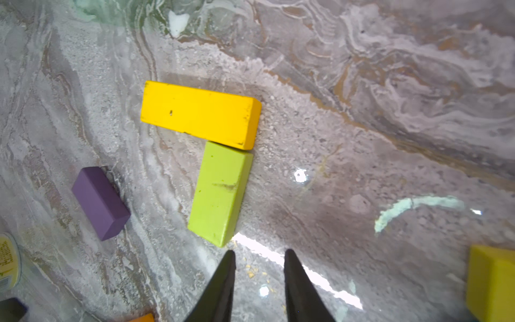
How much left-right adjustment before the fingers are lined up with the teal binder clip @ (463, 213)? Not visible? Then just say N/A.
N/A
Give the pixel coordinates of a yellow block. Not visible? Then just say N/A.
(199, 114)
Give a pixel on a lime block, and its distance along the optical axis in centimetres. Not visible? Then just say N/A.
(220, 192), 11.7 cm
